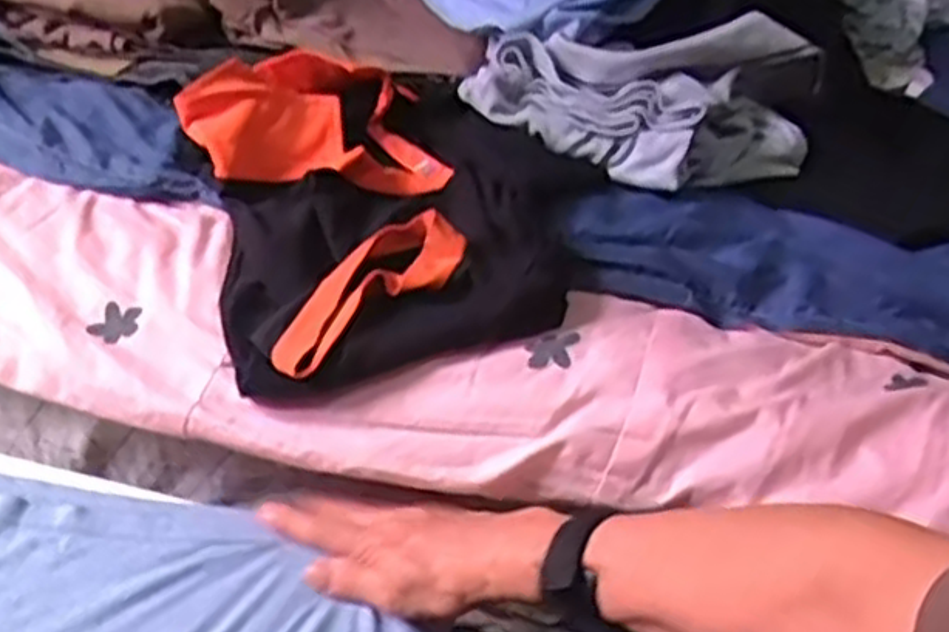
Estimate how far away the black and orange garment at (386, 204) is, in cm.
68.5
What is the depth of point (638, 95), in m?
0.701
